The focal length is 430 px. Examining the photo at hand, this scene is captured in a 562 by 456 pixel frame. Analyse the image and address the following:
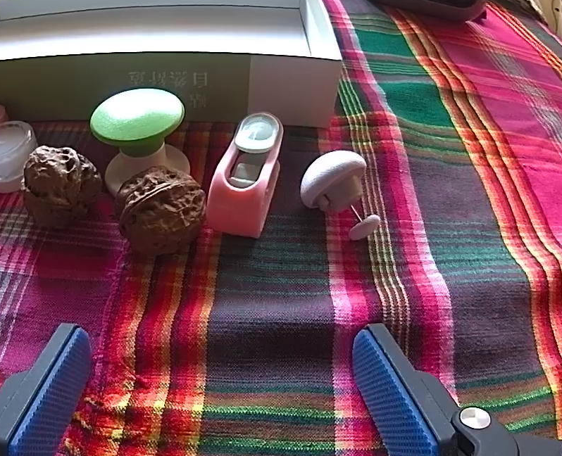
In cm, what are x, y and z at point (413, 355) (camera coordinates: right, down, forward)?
(4.1, 3.9, 12.5)

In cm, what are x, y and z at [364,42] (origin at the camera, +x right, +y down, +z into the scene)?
(5.8, -12.0, 26.2)

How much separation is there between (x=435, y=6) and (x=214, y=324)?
1.007 ft

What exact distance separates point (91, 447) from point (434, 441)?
0.084 m

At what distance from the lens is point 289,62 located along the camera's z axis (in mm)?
165

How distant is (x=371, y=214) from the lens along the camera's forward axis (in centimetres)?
16.2

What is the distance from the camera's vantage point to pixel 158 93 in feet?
0.489

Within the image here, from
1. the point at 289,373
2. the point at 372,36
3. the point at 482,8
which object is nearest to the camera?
the point at 289,373

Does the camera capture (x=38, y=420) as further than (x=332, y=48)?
No

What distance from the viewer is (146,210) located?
0.125m

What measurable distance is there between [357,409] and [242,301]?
0.048 metres

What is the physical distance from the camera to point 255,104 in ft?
0.588

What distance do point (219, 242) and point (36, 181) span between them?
2.56 inches

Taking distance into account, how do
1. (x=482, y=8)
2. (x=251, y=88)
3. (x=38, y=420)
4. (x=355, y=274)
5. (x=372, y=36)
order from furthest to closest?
1. (x=482, y=8)
2. (x=372, y=36)
3. (x=251, y=88)
4. (x=355, y=274)
5. (x=38, y=420)

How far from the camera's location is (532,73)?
10.83 inches

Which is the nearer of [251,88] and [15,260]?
[15,260]

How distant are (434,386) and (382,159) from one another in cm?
11.3

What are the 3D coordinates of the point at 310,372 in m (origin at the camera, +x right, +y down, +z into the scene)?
(0.009, 0.041, 0.119)

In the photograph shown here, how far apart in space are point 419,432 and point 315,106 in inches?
5.57

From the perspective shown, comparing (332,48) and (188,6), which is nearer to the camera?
(332,48)

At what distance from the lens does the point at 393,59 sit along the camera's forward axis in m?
0.250

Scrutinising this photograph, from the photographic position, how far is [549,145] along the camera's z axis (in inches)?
8.31

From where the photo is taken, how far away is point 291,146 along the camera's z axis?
0.181m
